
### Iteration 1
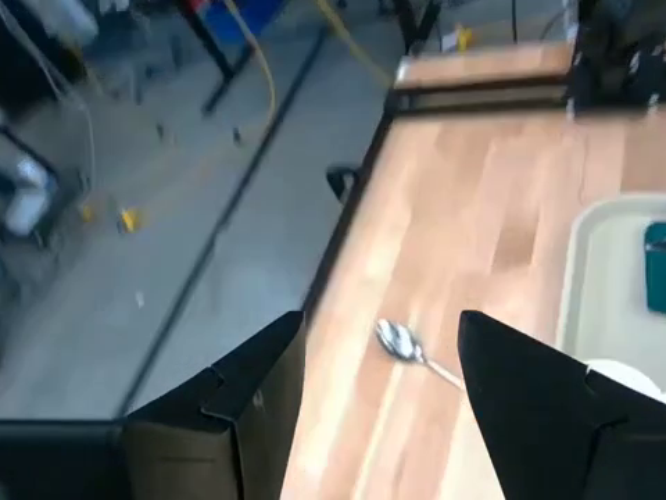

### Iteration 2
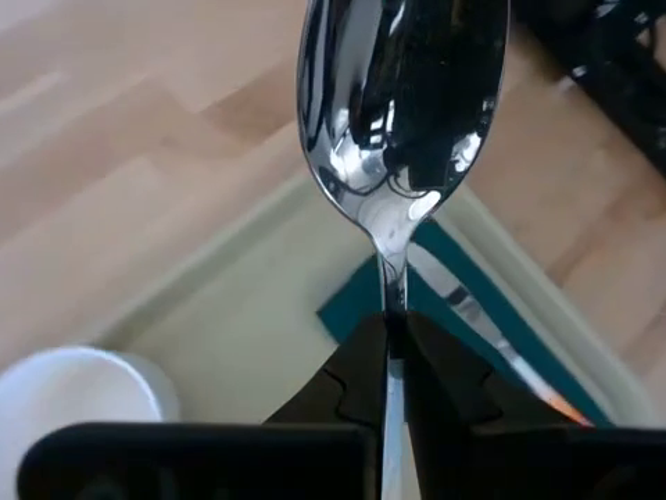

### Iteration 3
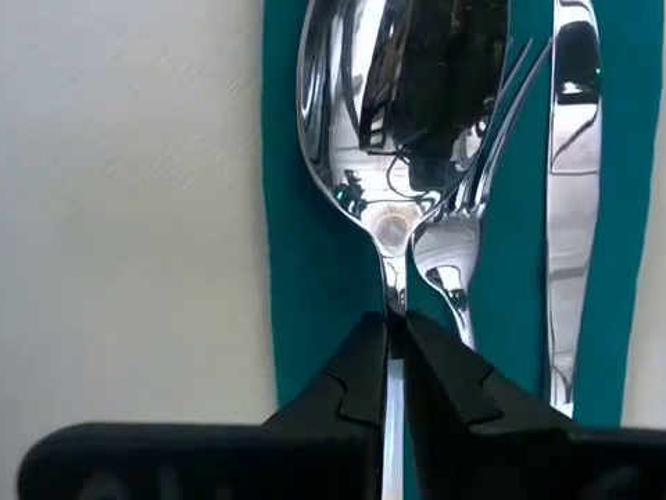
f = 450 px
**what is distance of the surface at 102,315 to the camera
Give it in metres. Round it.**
0.1 metres

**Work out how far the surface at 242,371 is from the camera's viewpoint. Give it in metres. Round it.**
0.1 metres

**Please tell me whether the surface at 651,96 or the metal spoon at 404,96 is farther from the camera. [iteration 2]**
the surface at 651,96

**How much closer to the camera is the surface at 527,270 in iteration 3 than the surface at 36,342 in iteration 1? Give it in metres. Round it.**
2.2 metres

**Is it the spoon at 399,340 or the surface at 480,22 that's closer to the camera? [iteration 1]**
the spoon at 399,340

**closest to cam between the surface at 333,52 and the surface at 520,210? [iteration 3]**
the surface at 333,52

